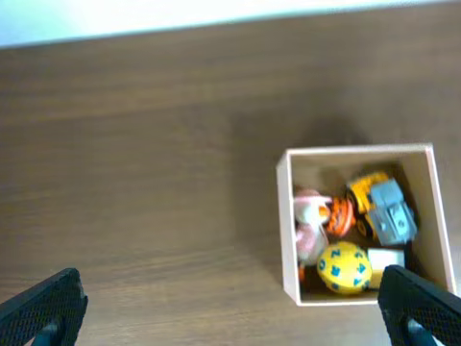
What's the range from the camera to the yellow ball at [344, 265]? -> 38.6 centimeters.
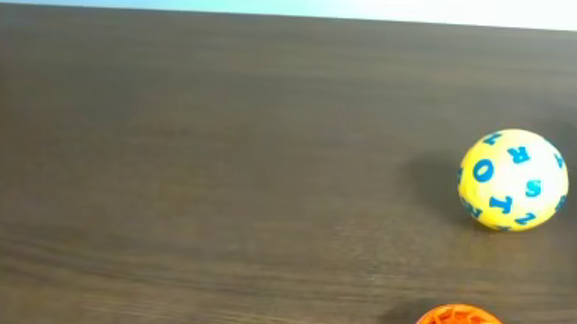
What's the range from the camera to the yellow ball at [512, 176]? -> 28.5 centimeters.
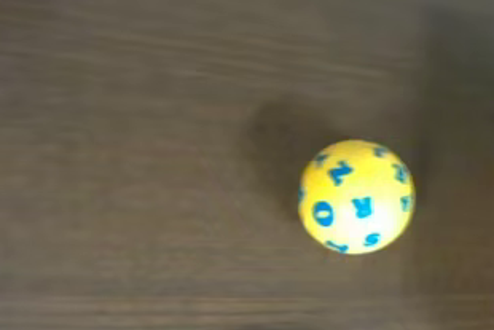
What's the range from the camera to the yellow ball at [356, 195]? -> 27.4 centimeters.
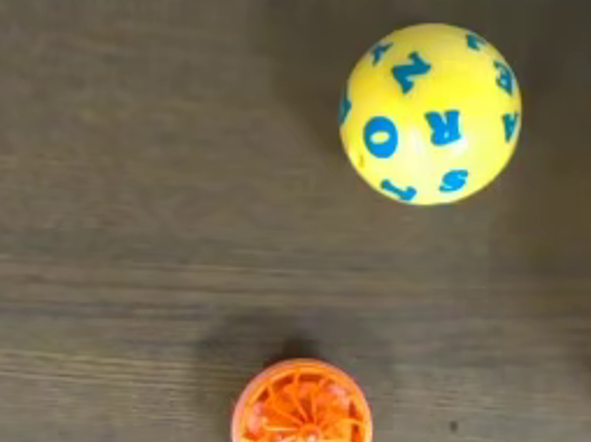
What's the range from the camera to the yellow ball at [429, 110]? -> 25.2 centimeters.
